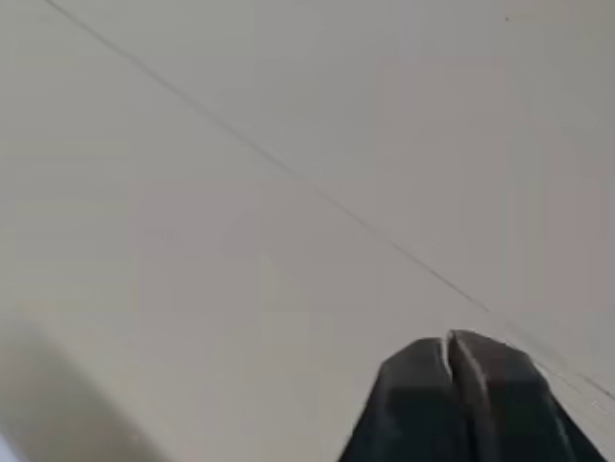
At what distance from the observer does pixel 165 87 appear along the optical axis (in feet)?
1.189

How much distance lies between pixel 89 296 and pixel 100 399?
0.045 m

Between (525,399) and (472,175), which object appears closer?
(525,399)

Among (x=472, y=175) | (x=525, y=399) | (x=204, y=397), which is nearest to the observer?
(x=525, y=399)

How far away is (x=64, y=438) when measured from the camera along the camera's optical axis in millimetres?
227

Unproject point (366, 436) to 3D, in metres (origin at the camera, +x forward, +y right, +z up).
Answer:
(0.072, 0.006, -0.020)

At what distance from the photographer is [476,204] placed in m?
0.285

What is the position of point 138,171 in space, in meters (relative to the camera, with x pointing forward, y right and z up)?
(0.318, -0.068, 0.024)

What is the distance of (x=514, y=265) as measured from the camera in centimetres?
26.1

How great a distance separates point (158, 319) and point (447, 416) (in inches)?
7.72

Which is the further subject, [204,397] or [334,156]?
[334,156]

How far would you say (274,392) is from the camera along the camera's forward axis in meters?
0.230

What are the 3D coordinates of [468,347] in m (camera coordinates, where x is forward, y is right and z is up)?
(0.082, 0.018, -0.013)

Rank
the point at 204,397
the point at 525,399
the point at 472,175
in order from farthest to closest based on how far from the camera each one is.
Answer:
the point at 472,175 > the point at 204,397 > the point at 525,399

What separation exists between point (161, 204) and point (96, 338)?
0.066 m

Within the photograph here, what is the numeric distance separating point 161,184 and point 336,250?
8.1 centimetres

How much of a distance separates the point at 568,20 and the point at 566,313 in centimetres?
19.2

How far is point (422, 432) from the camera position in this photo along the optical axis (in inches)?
2.74

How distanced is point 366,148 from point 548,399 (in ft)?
0.810

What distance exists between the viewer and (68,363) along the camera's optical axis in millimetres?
248

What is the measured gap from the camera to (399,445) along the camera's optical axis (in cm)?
6.8

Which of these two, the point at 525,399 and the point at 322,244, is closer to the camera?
the point at 525,399

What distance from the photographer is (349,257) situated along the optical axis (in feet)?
0.888
